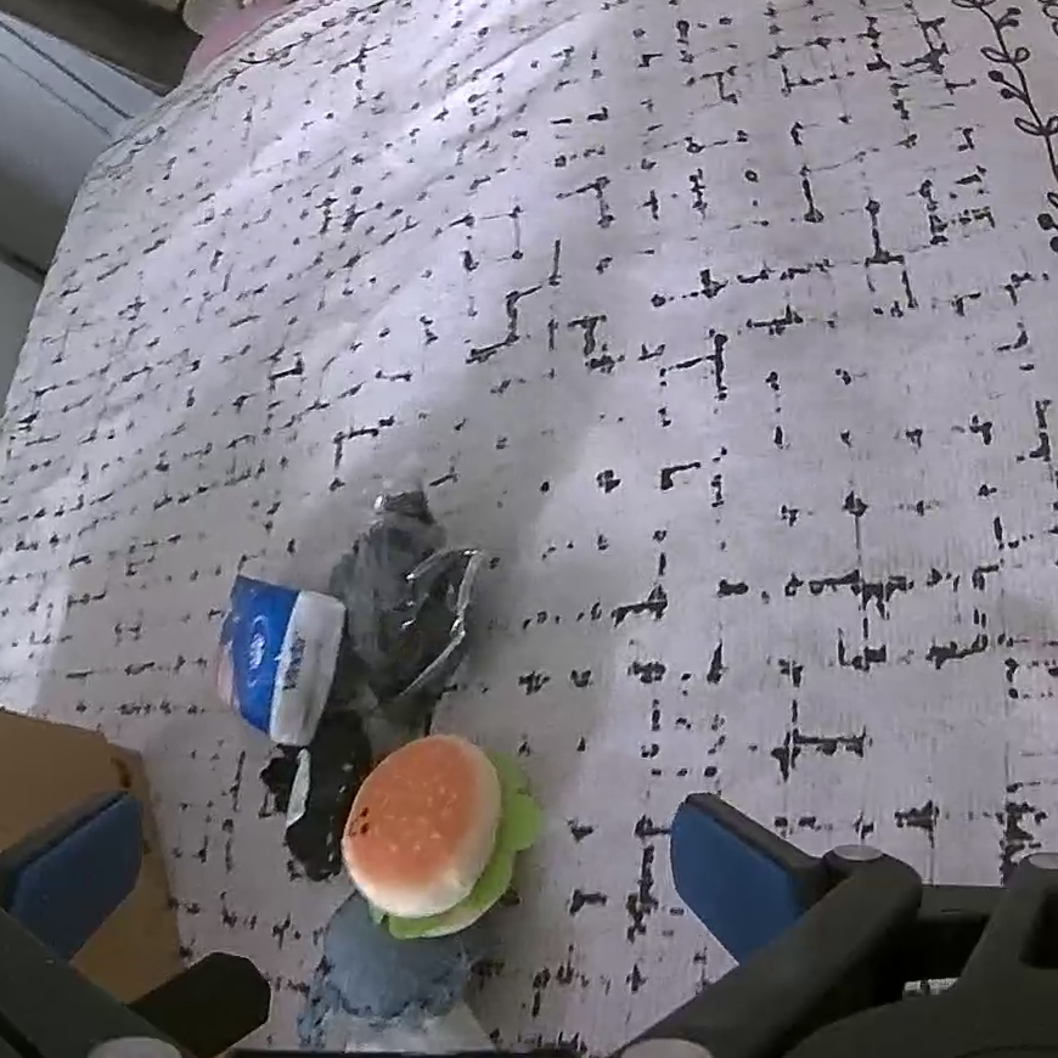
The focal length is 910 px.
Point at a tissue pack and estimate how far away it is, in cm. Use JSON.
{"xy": [281, 662], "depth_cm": 29.6}
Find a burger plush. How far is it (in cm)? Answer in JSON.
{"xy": [427, 838], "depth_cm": 23.1}
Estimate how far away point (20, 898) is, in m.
0.094
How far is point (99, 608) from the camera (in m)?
0.462
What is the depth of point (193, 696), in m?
0.386
